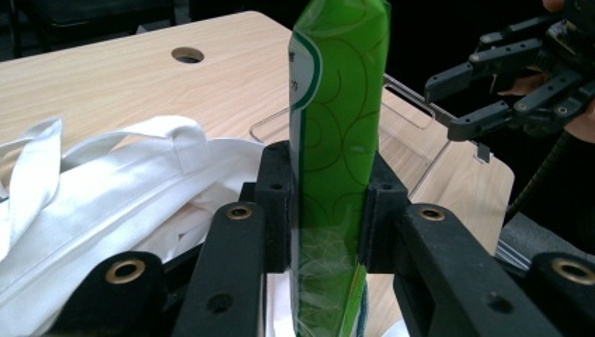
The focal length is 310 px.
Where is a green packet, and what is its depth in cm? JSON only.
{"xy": [341, 30], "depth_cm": 6.7}
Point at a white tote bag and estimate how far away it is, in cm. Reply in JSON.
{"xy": [96, 198], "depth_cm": 20.2}
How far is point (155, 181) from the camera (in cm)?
22.7
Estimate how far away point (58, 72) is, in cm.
37.9
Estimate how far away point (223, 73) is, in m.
0.471
